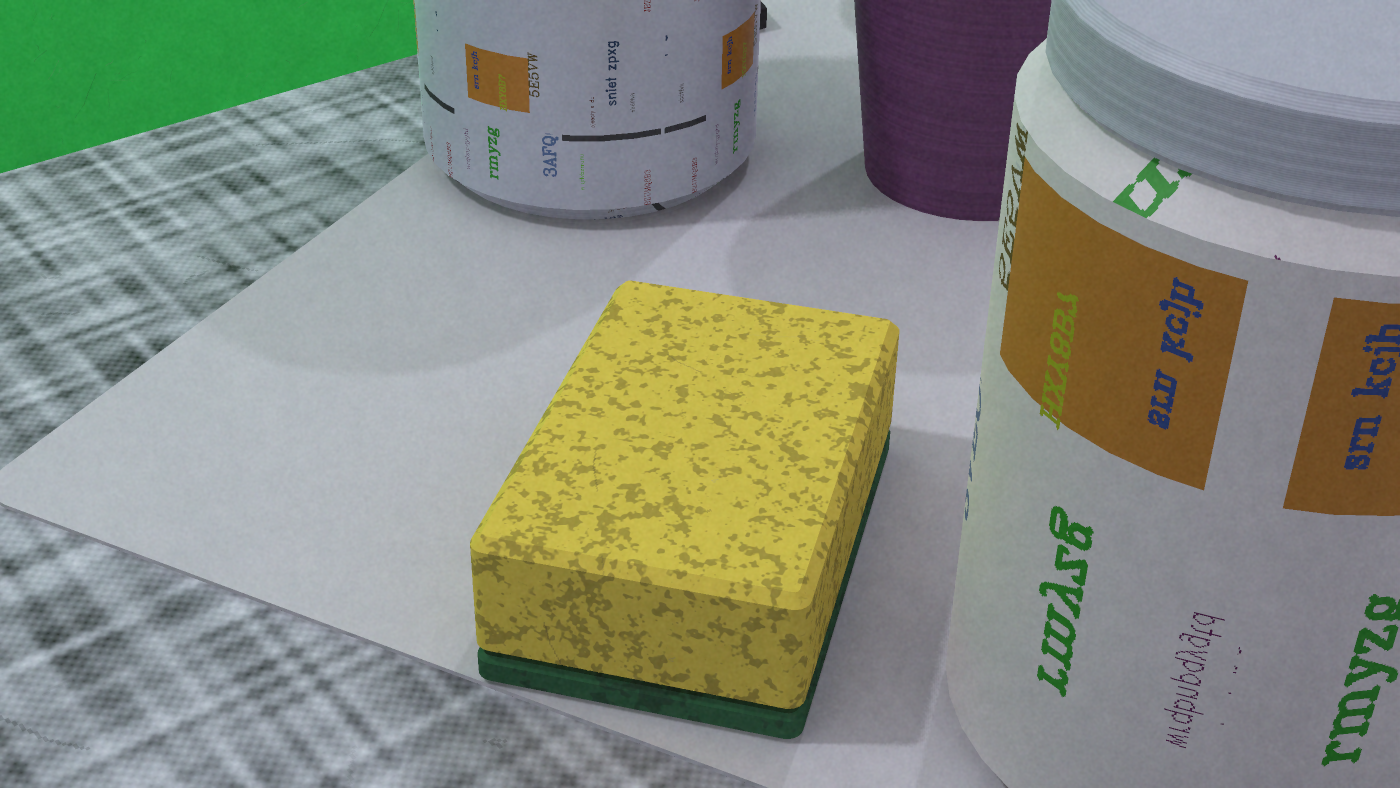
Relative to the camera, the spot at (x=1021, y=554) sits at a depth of 27.8 cm.
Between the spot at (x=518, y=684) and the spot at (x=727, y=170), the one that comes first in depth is the spot at (x=518, y=684).
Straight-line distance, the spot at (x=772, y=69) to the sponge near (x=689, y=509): 24.9 cm.
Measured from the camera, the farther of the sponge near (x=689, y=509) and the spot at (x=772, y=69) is the spot at (x=772, y=69).
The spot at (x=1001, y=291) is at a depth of 27.1 cm.
